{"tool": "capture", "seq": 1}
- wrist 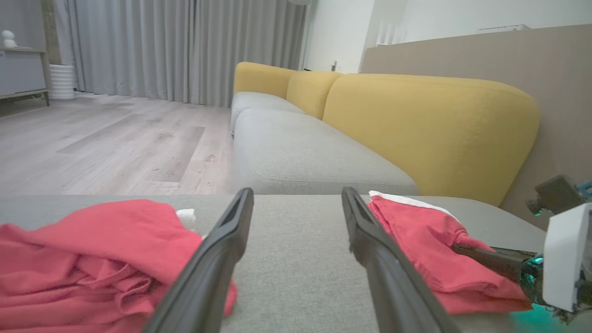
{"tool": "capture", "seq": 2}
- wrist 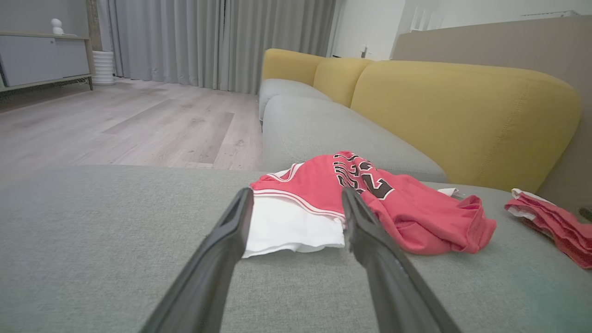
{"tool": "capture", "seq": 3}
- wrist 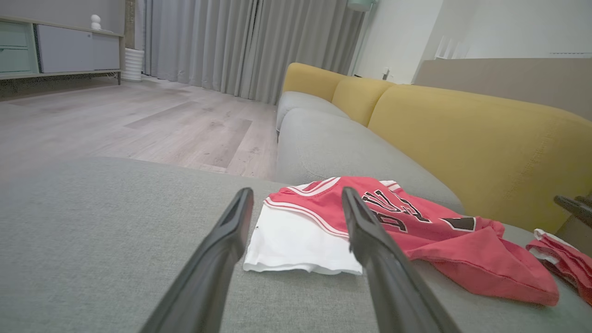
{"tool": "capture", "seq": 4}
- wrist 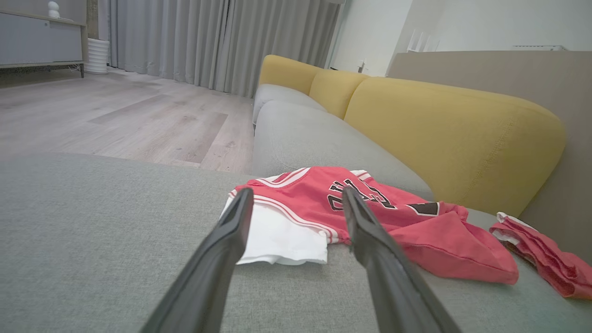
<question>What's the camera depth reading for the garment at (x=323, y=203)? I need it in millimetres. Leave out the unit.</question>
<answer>327</answer>
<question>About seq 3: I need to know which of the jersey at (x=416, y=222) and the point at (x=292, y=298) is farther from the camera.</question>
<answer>jersey at (x=416, y=222)</answer>
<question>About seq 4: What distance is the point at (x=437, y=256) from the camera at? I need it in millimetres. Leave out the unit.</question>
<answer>257</answer>
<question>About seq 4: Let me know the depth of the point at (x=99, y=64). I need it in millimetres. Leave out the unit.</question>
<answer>2395</answer>
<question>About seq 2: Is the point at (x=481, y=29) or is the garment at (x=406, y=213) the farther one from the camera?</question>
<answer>point at (x=481, y=29)</answer>
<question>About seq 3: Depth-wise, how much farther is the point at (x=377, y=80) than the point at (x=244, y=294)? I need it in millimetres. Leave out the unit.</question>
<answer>1607</answer>
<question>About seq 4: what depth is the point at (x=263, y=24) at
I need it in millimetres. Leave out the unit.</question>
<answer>3144</answer>
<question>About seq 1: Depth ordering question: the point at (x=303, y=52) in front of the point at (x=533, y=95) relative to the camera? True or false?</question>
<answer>False</answer>
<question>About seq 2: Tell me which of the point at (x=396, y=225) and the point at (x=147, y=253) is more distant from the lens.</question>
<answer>point at (x=396, y=225)</answer>
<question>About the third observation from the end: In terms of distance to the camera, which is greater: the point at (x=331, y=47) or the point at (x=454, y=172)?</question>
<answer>point at (x=331, y=47)</answer>
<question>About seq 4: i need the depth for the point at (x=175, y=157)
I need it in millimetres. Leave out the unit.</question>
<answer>1185</answer>
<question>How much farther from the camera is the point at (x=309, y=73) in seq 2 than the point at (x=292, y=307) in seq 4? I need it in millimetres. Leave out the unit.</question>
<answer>2459</answer>
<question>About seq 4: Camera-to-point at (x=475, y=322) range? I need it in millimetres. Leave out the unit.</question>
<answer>222</answer>
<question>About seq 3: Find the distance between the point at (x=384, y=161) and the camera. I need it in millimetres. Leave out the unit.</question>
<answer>765</answer>
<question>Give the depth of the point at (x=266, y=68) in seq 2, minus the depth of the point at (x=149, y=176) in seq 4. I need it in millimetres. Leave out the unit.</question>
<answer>2324</answer>
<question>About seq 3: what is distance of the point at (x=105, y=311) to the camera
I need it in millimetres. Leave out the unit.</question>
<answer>158</answer>
